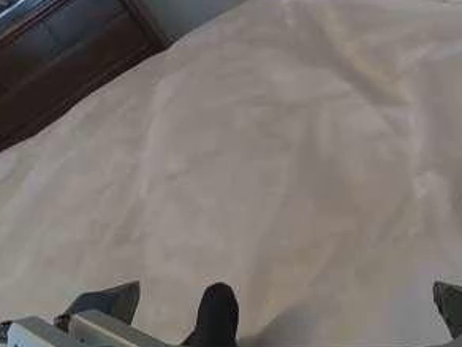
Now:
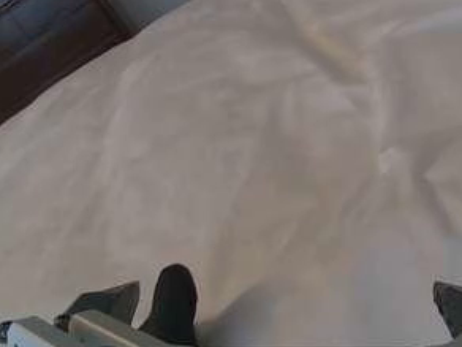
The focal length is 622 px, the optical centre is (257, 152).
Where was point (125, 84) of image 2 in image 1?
[160, 98]
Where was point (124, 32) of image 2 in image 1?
[156, 44]
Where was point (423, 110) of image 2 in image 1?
[460, 134]
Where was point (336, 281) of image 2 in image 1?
[375, 303]
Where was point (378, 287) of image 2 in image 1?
[418, 311]
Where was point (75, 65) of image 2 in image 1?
[106, 74]
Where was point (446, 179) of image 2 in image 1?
out of view
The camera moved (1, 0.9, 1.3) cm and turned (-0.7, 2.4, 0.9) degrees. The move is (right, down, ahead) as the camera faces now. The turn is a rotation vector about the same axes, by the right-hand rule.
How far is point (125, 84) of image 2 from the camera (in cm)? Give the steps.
Same point in image 1: (160, 98)
Lens distortion: small
Without the rotation = (160, 98) rotated by (0.7, -2.4, -0.9) degrees = (132, 92)
Parallax in y = 92 - 84 = 8 px, too small to triangulate
Estimated depth: about 99.8 cm
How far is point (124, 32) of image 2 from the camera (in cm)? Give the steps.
Same point in image 1: (156, 44)
Lens distortion: small
Without the rotation = (156, 44) rotated by (0.7, -2.4, -0.9) degrees = (127, 37)
Parallax in y = 37 - 32 = 5 px, too small to triangulate
Estimated depth: about 297.4 cm
